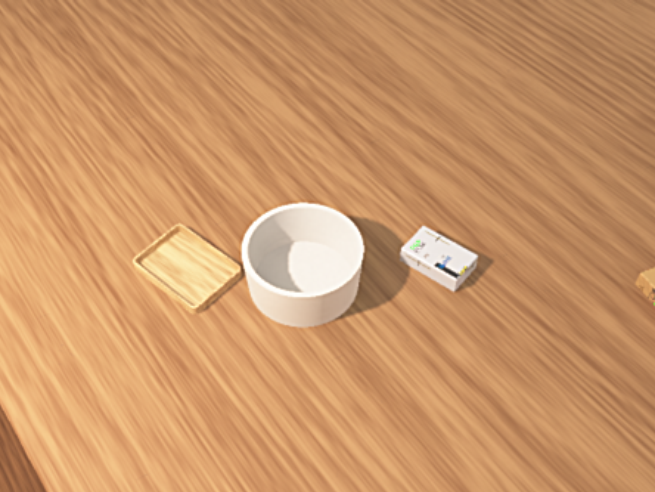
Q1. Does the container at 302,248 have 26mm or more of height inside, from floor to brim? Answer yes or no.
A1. Yes.

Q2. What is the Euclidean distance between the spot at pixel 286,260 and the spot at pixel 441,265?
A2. ~131mm.

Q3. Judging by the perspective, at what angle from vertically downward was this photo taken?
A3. ~40°.

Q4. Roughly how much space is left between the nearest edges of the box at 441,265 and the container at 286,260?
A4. ~38mm.

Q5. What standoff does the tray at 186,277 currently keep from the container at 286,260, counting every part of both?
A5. ~7mm.

